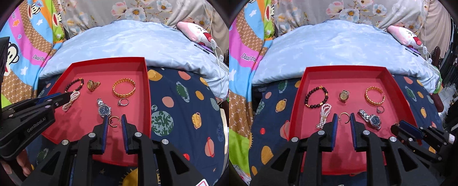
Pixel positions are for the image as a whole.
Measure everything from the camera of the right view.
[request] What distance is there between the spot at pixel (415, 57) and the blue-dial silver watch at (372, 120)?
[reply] 65.5 centimeters
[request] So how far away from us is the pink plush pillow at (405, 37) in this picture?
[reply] 56.0 centimeters
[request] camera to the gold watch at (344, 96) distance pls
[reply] 20.1 centimeters
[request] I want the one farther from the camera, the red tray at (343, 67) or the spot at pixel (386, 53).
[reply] the spot at pixel (386, 53)
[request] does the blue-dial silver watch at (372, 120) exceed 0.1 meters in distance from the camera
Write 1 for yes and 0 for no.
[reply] 1
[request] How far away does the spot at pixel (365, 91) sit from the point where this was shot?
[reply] 24.0 centimeters
